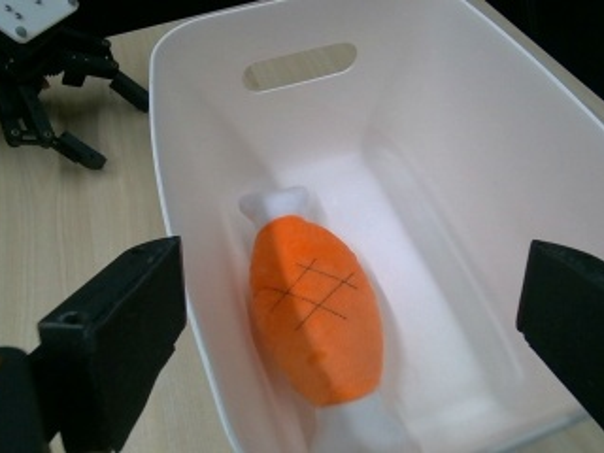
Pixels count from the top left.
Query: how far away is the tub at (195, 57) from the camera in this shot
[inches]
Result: approx. 10.2 inches
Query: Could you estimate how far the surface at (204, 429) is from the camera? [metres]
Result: approx. 0.259 metres
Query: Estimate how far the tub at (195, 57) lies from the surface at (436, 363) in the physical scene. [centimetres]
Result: approx. 25.2 centimetres
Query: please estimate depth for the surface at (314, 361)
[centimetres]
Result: approx. 22.6 centimetres
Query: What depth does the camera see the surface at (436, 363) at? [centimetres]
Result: approx. 26.9 centimetres
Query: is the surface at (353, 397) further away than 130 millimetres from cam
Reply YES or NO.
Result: YES
